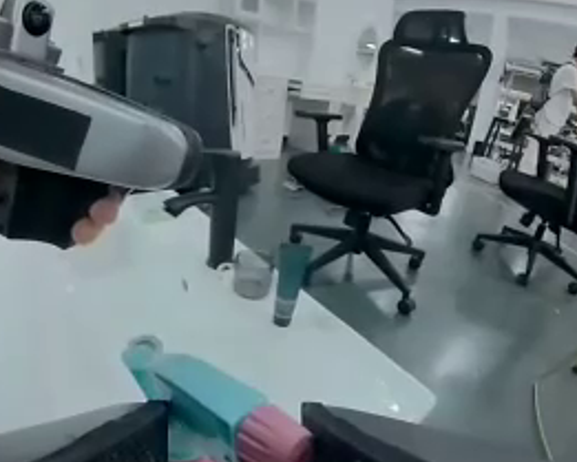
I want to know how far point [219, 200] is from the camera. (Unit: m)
About 0.435 m.
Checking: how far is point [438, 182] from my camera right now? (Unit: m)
About 1.068 m.
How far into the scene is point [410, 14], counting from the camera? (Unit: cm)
About 123.3 cm.
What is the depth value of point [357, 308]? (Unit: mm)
About 1198 mm.
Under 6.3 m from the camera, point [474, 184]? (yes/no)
Yes.
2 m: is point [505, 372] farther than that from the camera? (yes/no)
No.
